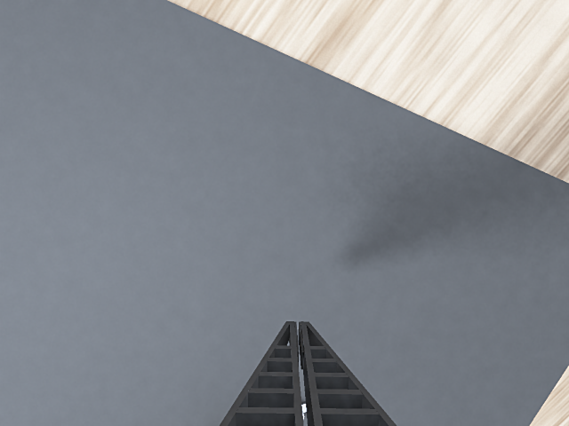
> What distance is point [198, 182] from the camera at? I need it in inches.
About 8.4 inches.
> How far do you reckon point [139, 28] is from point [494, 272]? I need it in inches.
About 10.0 inches.
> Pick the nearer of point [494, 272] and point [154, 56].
Point [154, 56].
